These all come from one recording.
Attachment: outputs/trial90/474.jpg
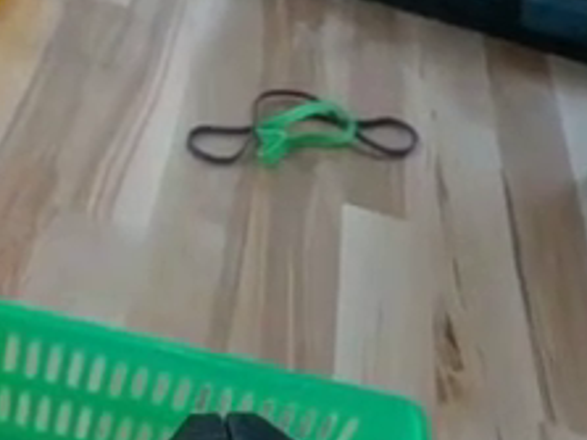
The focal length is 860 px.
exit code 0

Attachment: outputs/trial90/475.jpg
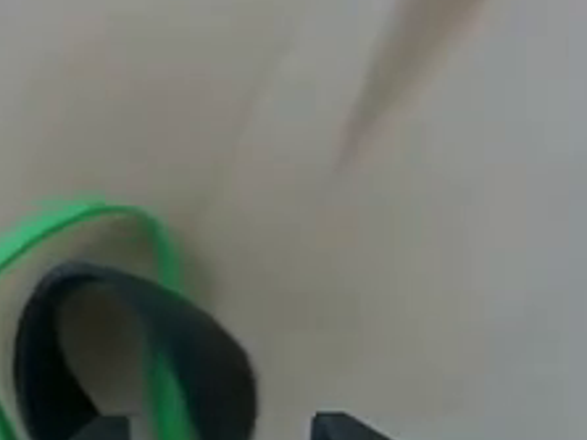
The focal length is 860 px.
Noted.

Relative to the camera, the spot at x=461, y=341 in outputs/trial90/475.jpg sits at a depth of 6.1 inches.
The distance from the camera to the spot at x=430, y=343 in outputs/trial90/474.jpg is 14.9 inches.
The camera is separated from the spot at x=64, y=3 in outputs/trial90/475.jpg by 5.3 inches.
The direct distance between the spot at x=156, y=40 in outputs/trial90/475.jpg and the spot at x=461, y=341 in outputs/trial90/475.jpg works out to 2.9 inches.
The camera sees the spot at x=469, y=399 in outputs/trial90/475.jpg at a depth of 6.2 inches.
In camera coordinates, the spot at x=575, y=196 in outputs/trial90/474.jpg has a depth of 19.4 inches.
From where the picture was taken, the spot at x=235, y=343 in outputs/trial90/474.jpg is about 13.5 inches away.
